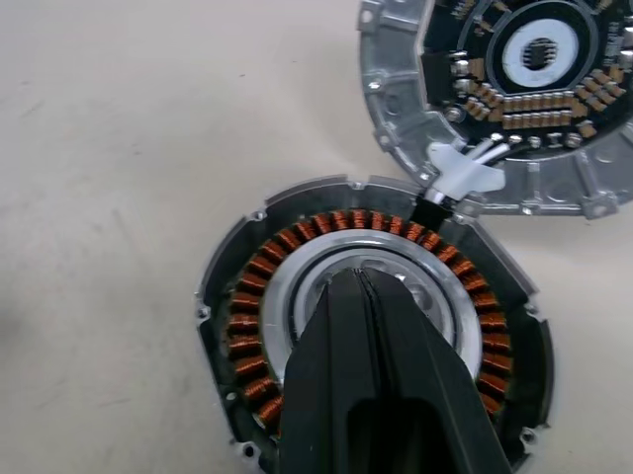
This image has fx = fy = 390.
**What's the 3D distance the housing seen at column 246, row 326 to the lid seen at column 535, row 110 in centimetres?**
about 9.6 cm

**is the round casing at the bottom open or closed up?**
open, insides showing

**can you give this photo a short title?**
opened motor on a pale tabletop

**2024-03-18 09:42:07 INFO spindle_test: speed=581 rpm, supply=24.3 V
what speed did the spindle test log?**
581 rpm

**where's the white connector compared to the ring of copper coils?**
the white connector is just above and to the right of the ring of copper coils.

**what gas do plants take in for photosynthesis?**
carbon dioxide

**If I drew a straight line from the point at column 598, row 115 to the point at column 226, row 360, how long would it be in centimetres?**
about 11.3 cm

